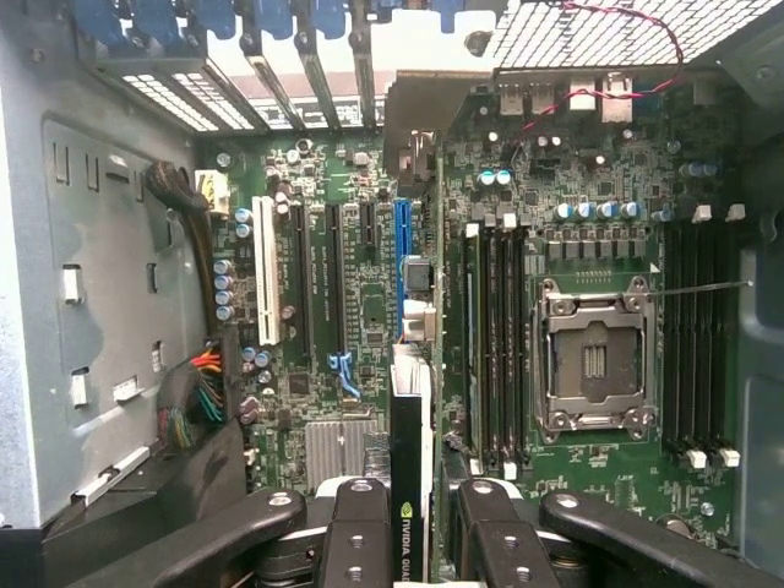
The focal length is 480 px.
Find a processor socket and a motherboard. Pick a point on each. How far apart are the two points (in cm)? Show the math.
Processor socket: at (594, 361), depth ≈ 29.7 cm
Motherboard: at (556, 244), depth ≈ 28.7 cm
Gap across the image ≈ 7.6 cm
Depth gap = 29.7 − 28.7 = 1.0 cm
Distance = √(gap across the image² + depth gap²) = √(7.6² + 1.0²) = 7.7 cm
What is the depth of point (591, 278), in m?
0.294
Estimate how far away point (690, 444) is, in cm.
29.2
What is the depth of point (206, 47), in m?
0.178
